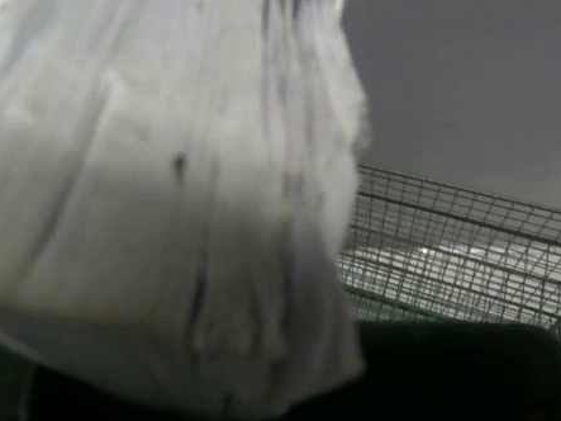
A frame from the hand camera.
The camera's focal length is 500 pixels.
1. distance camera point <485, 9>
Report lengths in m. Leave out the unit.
0.346
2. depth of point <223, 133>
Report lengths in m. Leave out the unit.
0.065
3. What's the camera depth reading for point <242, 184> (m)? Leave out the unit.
0.064
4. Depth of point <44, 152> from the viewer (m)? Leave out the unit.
0.060
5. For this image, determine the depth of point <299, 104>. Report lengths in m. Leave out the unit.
0.070
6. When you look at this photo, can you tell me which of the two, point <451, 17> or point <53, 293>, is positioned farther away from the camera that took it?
point <451, 17>
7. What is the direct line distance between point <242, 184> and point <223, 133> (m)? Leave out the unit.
0.007
